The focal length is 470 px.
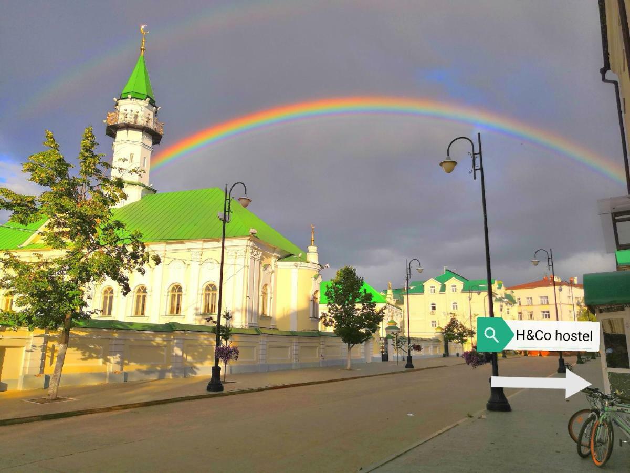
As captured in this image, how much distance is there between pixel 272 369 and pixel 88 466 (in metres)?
27.2

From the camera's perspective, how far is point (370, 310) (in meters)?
39.3

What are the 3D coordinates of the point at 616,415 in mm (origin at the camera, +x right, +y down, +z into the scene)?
(4658, 2761, 7195)

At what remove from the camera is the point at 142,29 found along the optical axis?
57.9 meters

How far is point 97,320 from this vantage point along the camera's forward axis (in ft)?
74.2

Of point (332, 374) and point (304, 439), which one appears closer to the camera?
point (304, 439)

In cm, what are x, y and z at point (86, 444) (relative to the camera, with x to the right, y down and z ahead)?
(-465, 424, 951)

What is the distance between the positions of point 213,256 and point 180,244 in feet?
11.1

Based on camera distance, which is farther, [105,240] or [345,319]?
[345,319]

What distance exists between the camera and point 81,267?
650 inches

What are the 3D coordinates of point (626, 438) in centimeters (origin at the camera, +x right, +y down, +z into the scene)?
(595, 385, 891)

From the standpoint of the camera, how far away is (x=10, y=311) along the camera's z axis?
16172 mm

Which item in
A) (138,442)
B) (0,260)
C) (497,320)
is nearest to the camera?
(138,442)

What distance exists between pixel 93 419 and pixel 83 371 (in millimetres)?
9356

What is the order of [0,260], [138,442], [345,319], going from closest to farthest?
[138,442] < [0,260] < [345,319]

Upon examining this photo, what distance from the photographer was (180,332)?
88.3 ft

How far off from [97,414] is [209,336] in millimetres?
14915

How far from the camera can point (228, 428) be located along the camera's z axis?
11.3 metres

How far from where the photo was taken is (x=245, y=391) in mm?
20797

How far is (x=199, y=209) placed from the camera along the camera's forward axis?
44750 millimetres

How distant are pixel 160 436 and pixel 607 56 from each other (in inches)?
769

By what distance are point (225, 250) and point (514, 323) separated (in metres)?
32.0

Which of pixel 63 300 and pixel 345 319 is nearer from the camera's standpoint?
pixel 63 300
